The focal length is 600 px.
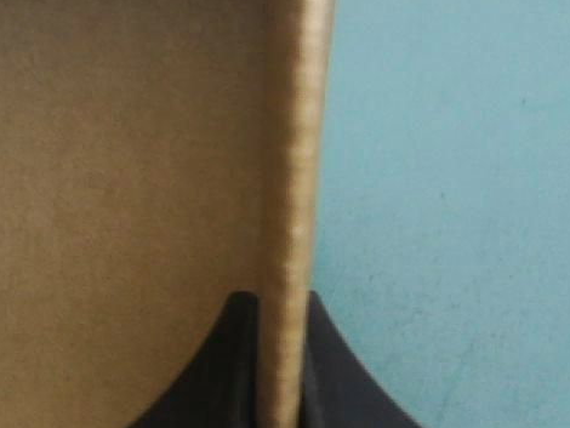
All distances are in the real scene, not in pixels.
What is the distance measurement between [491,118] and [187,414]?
0.363 meters

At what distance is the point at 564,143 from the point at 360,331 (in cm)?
17.9

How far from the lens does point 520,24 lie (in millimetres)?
416

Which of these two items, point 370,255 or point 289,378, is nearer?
point 289,378

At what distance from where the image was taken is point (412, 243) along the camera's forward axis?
376 millimetres

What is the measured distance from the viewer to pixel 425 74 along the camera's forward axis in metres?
0.407

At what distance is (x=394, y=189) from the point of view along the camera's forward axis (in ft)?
1.265

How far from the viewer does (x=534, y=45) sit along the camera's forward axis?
1.349 ft

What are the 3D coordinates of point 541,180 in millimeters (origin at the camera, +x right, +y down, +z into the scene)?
(161, -22, 384)

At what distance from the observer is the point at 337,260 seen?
37.4 cm

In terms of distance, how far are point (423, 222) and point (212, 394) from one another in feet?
1.024

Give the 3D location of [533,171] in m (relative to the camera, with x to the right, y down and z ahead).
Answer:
(0.157, -0.027, 0.386)

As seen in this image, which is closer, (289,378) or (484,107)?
(289,378)

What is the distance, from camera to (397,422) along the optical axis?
0.078m

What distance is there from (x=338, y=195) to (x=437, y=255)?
0.070 metres

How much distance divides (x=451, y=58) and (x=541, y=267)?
0.149 m

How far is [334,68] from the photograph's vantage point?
411 mm

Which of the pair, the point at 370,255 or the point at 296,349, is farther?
the point at 370,255

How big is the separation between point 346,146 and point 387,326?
0.387 feet

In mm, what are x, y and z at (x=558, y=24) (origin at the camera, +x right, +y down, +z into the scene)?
(188, -131, 415)

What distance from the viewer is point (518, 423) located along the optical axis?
346mm
